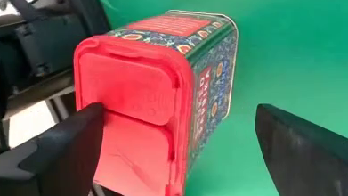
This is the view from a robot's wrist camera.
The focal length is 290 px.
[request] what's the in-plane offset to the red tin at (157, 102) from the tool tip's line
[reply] Left: 0.6 centimetres, up: 0.9 centimetres.
